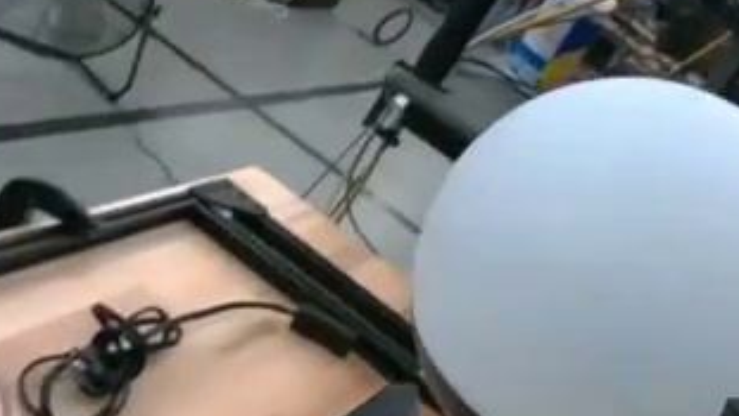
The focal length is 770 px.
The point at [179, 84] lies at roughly 3.12 m from the camera.
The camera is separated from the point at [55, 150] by 2.38 m.
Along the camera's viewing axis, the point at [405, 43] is 4.79 m out.
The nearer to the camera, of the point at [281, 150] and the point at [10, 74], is the point at [10, 74].
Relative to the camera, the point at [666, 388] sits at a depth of 0.30 m.
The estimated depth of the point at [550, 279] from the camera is 0.31 m.
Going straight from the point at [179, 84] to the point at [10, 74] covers 0.64 m.
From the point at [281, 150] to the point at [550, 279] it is 2.78 m.
